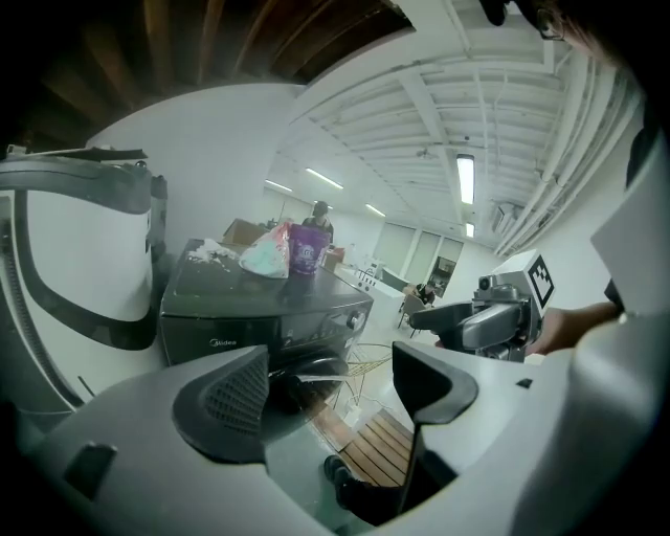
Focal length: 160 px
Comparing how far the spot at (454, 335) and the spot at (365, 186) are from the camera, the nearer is the spot at (454, 335).
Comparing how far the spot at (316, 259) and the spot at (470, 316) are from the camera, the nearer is the spot at (470, 316).
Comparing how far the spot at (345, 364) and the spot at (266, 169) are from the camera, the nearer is the spot at (345, 364).
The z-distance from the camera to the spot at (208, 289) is 275 millimetres.
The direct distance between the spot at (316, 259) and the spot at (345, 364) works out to 396 millimetres.
